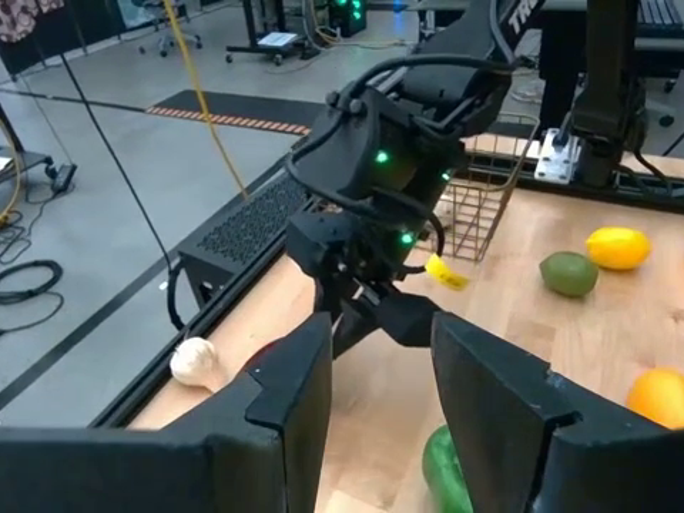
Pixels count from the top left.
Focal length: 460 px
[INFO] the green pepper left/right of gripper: Right.
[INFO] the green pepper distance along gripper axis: 148 mm.
